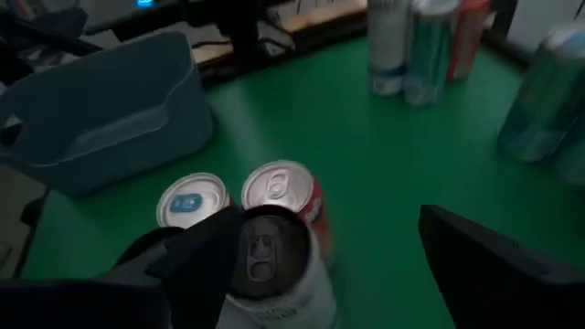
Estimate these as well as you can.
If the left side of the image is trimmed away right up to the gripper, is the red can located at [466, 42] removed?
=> No
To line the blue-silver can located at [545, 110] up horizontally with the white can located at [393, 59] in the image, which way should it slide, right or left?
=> Left
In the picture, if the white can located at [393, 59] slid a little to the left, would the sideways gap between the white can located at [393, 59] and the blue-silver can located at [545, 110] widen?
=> Yes
